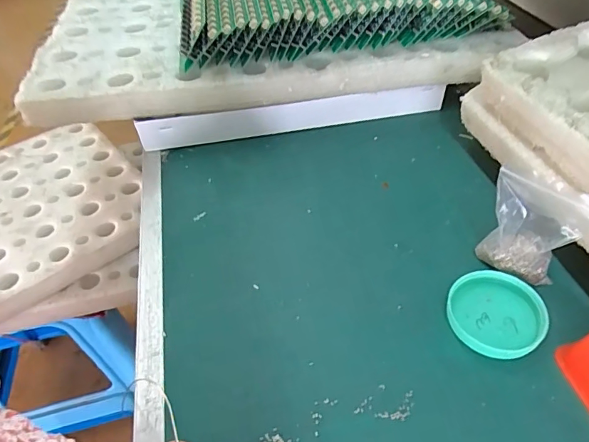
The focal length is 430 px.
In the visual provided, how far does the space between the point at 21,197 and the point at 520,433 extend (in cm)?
75.0

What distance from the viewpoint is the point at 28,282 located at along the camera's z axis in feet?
1.956

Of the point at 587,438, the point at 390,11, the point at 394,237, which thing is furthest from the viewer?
the point at 390,11

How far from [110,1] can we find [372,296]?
0.530 m

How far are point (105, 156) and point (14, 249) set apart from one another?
22.7 centimetres

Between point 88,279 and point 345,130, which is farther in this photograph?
point 88,279

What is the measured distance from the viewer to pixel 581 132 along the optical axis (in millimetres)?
299

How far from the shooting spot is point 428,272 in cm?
35.6

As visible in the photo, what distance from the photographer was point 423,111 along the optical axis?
0.508 metres

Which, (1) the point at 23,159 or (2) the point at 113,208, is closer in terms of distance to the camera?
(2) the point at 113,208

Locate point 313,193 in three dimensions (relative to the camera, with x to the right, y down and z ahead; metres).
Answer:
(0.019, -0.027, 0.426)

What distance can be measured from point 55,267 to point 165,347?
37.1 cm

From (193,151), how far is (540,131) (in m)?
0.343

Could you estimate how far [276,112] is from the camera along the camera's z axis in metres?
0.477

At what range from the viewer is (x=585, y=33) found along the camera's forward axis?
1.244ft

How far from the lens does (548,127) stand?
328 mm

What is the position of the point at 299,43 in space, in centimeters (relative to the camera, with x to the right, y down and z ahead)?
(0.6, -18.9, 46.2)

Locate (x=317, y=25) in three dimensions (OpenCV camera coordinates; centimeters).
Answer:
(2.4, -20.7, 45.7)

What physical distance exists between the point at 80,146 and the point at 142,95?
428mm

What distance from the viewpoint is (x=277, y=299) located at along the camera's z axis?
0.349 meters

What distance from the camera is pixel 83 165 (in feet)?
2.519

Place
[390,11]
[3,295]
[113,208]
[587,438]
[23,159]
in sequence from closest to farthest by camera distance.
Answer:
1. [587,438]
2. [390,11]
3. [3,295]
4. [113,208]
5. [23,159]

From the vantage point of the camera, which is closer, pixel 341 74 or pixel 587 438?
pixel 587 438
